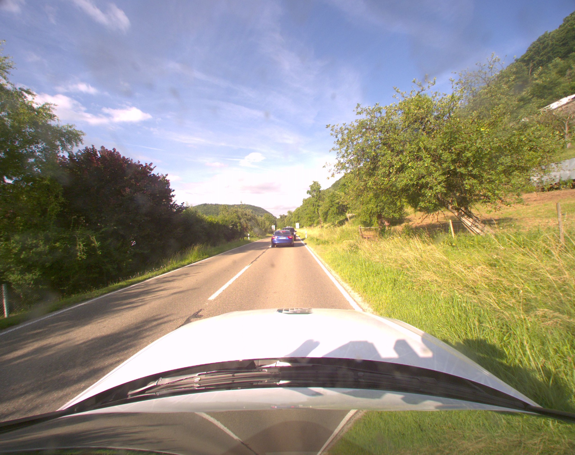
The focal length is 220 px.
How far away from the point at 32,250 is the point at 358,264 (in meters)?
11.9

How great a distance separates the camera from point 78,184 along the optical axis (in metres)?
10.8

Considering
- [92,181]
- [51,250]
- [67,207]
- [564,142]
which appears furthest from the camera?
[92,181]

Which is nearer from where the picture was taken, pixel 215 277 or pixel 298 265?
pixel 215 277

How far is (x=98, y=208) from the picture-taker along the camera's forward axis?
11.2 meters

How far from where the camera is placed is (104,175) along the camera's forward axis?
36.7 feet

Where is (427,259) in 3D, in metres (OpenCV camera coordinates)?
(3.68, 0.88, 5.84)

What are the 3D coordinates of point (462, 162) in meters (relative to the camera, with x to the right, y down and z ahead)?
(5.75, -2.11, 7.25)

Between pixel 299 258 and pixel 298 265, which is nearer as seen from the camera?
pixel 298 265

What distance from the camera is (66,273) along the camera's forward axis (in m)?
8.68

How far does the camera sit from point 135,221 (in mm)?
13273

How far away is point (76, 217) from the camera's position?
1006 centimetres

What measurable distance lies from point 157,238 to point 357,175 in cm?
1269

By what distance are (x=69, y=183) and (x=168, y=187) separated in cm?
568

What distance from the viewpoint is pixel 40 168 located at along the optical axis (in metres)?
8.27

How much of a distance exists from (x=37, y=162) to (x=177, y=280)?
25.1ft

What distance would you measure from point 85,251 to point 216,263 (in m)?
5.27

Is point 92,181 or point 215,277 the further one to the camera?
point 92,181

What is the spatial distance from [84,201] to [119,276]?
14.4 feet

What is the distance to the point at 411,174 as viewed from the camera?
20.4 feet

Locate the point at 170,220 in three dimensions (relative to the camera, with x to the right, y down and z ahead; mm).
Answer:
(-7750, -377, 13740)

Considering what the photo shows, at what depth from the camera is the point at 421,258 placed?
5909mm

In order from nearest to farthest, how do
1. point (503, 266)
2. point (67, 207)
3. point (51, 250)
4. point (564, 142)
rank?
point (503, 266) < point (564, 142) < point (51, 250) < point (67, 207)
